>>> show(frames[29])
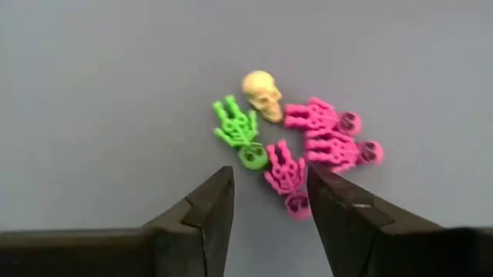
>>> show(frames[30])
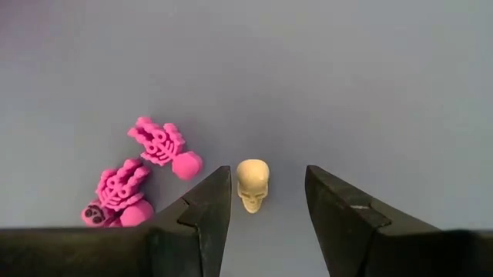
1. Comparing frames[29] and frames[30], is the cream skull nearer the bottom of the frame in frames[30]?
Yes
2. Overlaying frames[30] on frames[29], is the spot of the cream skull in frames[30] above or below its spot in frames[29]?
Below
